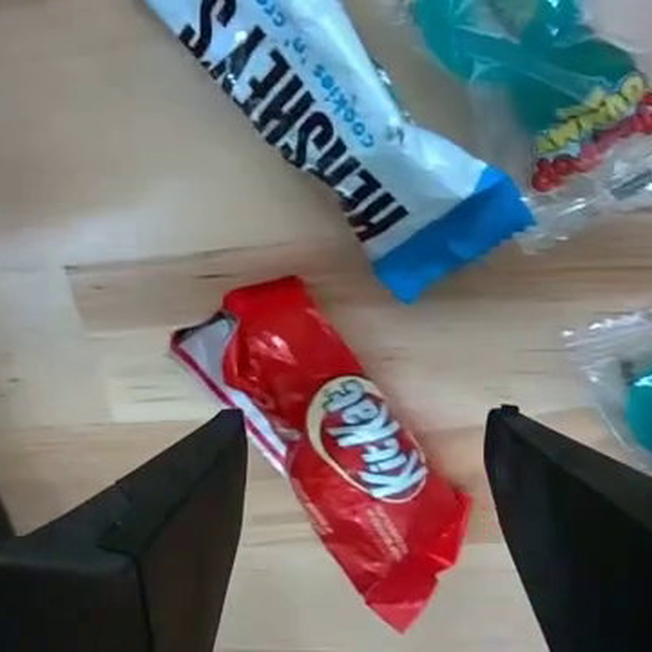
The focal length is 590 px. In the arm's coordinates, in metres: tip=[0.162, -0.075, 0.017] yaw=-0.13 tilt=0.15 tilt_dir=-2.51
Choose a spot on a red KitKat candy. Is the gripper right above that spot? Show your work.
Red KitKat candy: pixel (337, 451)
Where the gripper would land: (370, 387)
Offset right in the image ≈ -0.006 m
Offset up in the image ≈ -0.013 m
Image right, in the arm's axes = (cos(yaw), sin(yaw)) = (cos(-0.13), sin(-0.13)) = (0.992, -0.130)
Image up, in the arm's axes = (-sin(yaw), cos(yaw)) = (0.130, 0.992)
Move = offset right × image right + offset up × image up = -0.006 × (0.992, -0.130) + (-0.013) × (0.130, 0.992) = (-0.008, -0.012) m
New position = tip + move = (0.162, -0.075) + (-0.008, -0.012) = (0.154, -0.087) m
Length of the move = √((-0.008)² + (-0.012)²) = 0.014 m
Lined up (within 0.02 m)? 0.014 < 0.02, so yes
